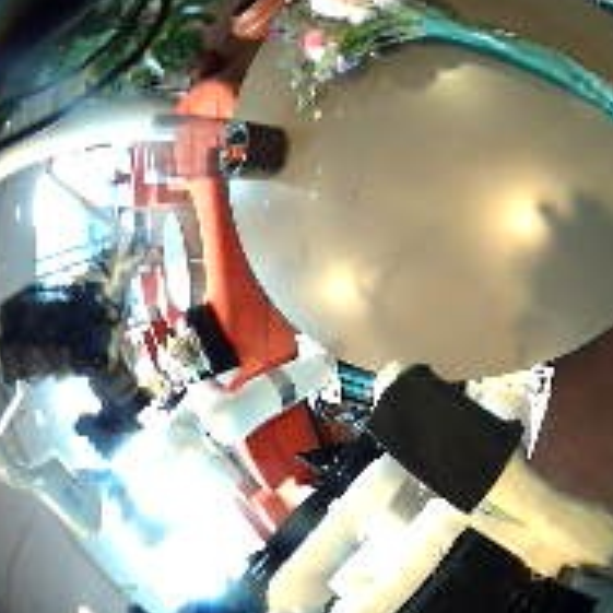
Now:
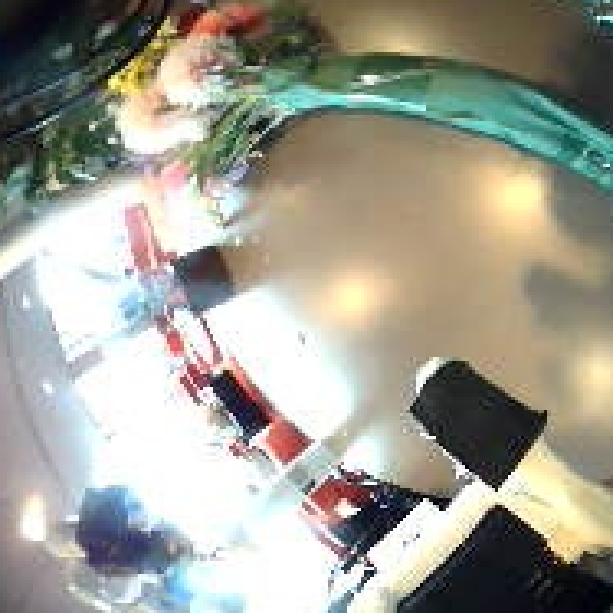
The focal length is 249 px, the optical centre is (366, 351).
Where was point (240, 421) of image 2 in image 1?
[211, 357]
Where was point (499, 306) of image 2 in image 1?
[533, 156]
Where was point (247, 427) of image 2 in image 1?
[216, 365]
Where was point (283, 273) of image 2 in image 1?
[355, 140]
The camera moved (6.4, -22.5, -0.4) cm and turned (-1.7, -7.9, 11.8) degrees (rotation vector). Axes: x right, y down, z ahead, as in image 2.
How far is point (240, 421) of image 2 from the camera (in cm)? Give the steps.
Same point in image 1: (211, 357)
Lens distortion: too large to triangulate
Estimated depth ≈ 112.6 cm
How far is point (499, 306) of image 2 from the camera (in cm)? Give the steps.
Same point in image 1: (533, 156)
Lens distortion: too large to triangulate
Estimated depth ≈ 16.5 cm
